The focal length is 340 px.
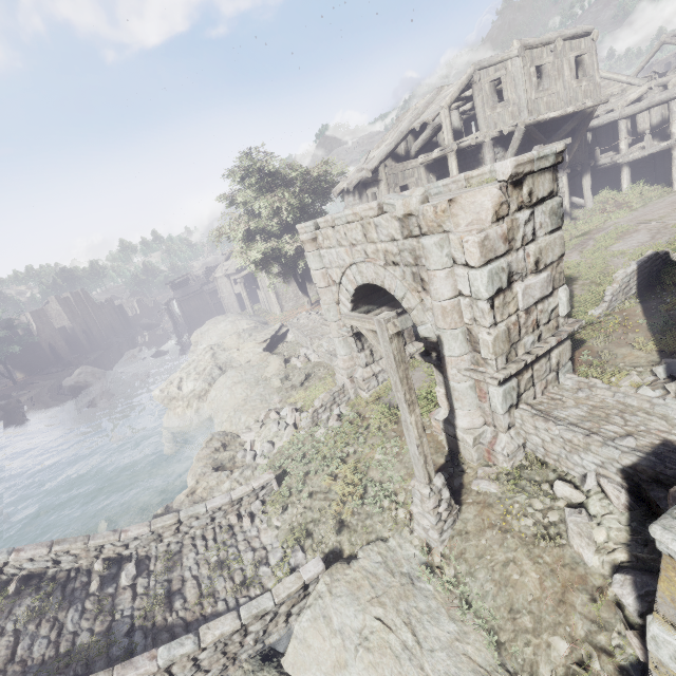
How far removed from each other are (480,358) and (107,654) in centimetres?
961

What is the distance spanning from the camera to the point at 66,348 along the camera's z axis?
6378cm

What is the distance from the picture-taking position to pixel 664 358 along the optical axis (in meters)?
8.10

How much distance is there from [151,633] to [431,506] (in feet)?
21.4

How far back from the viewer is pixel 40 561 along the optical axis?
8.23m

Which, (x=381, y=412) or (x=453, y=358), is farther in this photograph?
(x=381, y=412)

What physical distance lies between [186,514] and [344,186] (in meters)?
19.3

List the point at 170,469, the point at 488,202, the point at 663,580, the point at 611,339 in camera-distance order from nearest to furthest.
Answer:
the point at 663,580 → the point at 488,202 → the point at 611,339 → the point at 170,469

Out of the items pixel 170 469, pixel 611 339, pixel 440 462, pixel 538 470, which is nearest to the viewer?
pixel 538 470

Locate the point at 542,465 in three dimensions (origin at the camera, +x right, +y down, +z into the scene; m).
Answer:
(4.28, 2.66, 7.07)

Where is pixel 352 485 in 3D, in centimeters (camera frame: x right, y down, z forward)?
(40, 414, 950)

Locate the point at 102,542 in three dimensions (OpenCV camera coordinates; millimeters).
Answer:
(-6084, 5291, 8750)

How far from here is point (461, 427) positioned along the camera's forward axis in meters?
7.82

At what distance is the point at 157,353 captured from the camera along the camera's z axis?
54.1 metres

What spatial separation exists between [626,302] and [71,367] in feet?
240

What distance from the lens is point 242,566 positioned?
864cm

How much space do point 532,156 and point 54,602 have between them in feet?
44.5

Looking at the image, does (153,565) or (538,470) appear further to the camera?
(153,565)

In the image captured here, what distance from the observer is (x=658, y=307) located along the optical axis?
9.77m

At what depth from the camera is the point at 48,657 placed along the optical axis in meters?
6.57

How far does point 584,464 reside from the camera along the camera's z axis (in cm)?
625

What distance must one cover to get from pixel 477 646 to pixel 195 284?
6543 cm

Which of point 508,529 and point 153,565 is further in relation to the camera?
point 153,565
